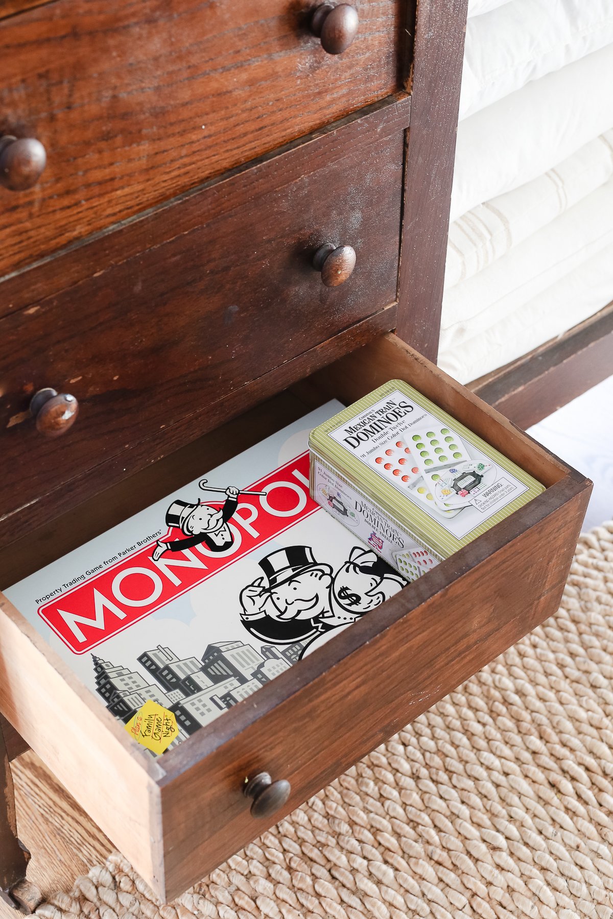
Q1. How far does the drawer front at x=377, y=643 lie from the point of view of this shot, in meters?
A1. Approx. 1.139m.

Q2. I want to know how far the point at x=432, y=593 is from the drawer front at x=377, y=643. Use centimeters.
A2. Approx. 5.8cm.

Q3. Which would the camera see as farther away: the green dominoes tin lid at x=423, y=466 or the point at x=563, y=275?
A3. The point at x=563, y=275.

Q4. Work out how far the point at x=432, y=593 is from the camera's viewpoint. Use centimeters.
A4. Approx. 115.6cm.

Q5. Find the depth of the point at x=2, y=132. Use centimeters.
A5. Approx. 101.5cm.

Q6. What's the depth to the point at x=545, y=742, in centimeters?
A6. Approx. 161.4cm.

